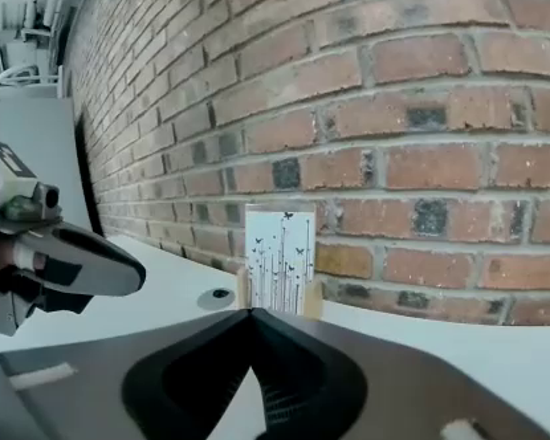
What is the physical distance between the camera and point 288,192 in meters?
0.28

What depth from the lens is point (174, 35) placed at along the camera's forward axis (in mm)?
295

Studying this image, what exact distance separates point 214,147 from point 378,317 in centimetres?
35.4

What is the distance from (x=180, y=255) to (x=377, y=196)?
463mm

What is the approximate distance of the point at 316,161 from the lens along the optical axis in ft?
0.81

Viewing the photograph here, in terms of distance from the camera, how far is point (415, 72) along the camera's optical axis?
159 mm

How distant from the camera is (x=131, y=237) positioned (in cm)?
66.4

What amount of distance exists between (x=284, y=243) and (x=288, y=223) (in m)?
0.02

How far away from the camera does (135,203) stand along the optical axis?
56.2 centimetres

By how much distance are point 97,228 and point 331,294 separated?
4.725 feet

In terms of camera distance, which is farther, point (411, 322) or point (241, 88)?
point (241, 88)

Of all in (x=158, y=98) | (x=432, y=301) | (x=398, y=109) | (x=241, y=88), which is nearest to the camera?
(x=398, y=109)

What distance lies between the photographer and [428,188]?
0.19 m

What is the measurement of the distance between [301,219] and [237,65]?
253mm

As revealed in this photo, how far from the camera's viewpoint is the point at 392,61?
0.17m

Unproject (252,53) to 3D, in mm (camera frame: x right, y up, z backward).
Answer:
(-28, 242, -238)

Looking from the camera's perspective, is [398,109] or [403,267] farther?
[403,267]

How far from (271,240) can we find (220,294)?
0.456ft

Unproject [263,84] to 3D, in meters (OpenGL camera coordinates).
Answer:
(-0.013, 0.191, -0.247)

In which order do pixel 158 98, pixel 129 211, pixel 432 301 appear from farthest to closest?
pixel 129 211, pixel 158 98, pixel 432 301

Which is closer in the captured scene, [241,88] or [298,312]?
[298,312]

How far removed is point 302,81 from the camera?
22.1 cm

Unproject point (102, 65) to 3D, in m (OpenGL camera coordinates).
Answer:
(-0.683, 0.632, -0.506)
